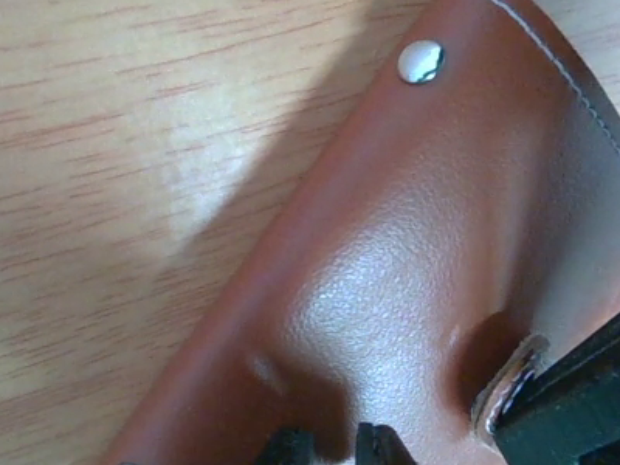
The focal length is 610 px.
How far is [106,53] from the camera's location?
7.3 centimetres

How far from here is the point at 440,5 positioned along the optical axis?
0.09m

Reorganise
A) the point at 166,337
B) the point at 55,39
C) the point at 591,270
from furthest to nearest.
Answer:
the point at 591,270 > the point at 166,337 > the point at 55,39

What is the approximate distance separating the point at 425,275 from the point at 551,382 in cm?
2.8

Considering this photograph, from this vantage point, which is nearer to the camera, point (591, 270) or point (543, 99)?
point (543, 99)

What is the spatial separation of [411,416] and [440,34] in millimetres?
63

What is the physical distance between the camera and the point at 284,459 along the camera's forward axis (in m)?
0.08

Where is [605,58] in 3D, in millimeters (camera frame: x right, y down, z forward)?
(56, -33, 114)

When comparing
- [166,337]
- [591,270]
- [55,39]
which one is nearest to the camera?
[55,39]

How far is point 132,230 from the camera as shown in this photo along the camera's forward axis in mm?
83

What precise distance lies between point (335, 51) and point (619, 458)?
7.8 centimetres

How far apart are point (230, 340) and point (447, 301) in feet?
0.12

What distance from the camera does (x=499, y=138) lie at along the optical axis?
0.306 ft

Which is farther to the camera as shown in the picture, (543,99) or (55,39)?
(543,99)

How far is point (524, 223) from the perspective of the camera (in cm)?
10.2

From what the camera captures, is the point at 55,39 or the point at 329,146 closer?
the point at 55,39

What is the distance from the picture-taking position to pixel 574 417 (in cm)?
8.8

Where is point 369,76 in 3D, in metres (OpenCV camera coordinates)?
(0.009, -0.023, 0.091)

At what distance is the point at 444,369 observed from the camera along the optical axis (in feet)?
0.34

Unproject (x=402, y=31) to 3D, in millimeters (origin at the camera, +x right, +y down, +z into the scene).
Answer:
(14, -30, 91)

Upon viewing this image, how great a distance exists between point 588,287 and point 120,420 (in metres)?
0.09

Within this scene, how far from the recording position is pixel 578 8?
0.11 meters

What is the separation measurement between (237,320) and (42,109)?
0.122ft
